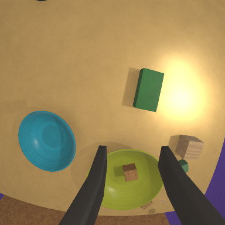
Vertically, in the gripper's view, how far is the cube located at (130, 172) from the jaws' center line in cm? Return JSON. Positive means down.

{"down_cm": 18.3}

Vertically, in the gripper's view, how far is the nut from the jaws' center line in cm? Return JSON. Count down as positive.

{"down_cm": 38.1}

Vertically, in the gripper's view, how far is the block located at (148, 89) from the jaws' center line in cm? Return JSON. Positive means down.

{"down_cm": -1.0}

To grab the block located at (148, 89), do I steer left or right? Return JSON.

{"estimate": "right"}

